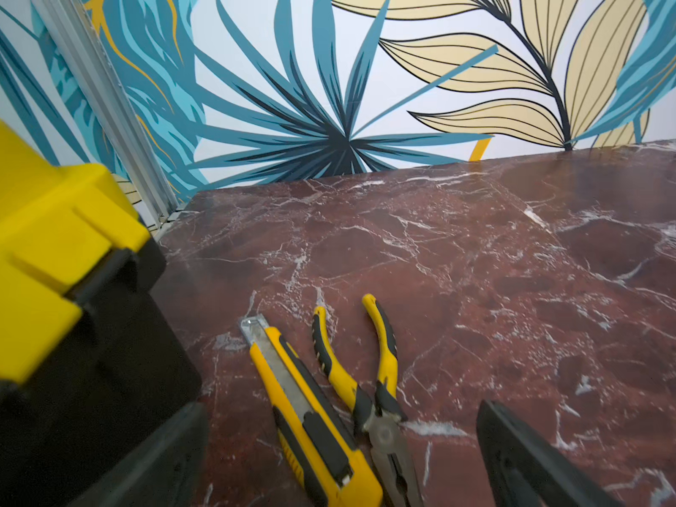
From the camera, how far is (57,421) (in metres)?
0.10

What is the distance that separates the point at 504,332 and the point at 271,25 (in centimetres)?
41.4

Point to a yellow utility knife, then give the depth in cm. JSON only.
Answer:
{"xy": [309, 417], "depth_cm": 17.2}

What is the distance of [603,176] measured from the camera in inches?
14.76

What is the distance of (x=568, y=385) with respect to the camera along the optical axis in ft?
0.61

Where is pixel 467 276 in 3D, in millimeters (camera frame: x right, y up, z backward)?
(124, -21, -269)

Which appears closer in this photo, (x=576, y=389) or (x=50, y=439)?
(x=50, y=439)

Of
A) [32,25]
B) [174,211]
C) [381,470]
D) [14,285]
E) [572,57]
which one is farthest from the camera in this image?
[174,211]

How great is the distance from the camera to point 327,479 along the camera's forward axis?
149mm

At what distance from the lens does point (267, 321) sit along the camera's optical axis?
0.838 feet

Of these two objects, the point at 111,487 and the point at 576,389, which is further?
the point at 576,389

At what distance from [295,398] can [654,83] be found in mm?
606

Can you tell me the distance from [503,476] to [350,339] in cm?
15.4

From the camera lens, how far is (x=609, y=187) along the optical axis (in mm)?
355

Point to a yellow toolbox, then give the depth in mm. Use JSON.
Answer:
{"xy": [24, 263], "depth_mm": 90}

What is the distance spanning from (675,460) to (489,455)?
6.25 inches

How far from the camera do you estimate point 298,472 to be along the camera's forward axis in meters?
0.16

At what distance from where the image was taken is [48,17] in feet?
1.06

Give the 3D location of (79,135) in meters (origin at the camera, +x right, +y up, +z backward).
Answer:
(-0.325, 0.139, -0.360)
